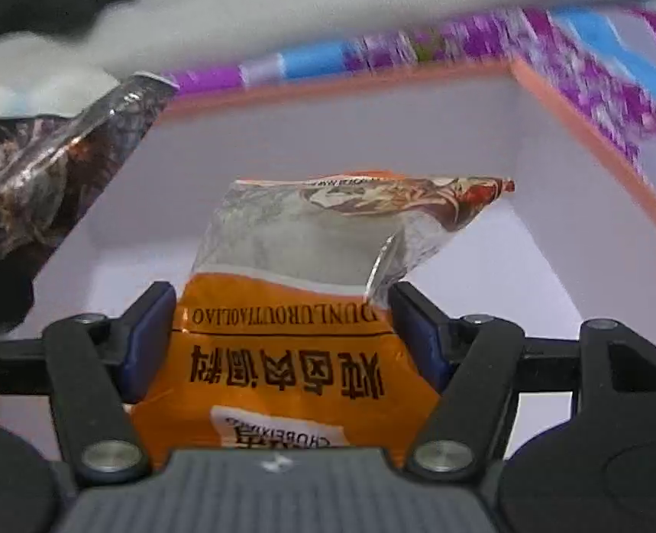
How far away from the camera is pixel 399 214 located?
125 mm

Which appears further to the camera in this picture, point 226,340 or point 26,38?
point 26,38

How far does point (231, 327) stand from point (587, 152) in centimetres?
26.1

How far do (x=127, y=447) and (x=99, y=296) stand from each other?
1.170ft

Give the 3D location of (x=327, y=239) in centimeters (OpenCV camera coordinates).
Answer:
(0.0, -0.6, 12.6)

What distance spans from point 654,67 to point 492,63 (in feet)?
1.17

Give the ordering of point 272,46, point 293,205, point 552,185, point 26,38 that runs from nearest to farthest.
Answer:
point 293,205
point 552,185
point 272,46
point 26,38

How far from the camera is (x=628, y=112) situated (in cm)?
49.0

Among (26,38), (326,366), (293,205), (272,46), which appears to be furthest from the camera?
(26,38)

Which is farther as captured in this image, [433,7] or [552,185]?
[433,7]

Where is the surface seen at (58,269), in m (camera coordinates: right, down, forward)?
(-0.176, 0.007, 0.345)

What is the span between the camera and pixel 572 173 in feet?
1.06

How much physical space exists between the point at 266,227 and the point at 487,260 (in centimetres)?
29.0

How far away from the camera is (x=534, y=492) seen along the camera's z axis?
5.5 centimetres

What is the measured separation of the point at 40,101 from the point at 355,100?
26.5cm

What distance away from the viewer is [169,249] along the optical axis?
421mm

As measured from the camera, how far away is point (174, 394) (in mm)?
115

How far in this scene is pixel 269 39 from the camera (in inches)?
22.32

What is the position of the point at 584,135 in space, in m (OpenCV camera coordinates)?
(0.150, -0.070, 0.299)

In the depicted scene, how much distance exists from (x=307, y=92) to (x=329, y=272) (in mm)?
270

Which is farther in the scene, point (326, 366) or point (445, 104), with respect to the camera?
point (445, 104)

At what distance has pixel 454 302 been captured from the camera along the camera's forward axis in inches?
14.55

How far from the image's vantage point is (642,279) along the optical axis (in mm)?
267
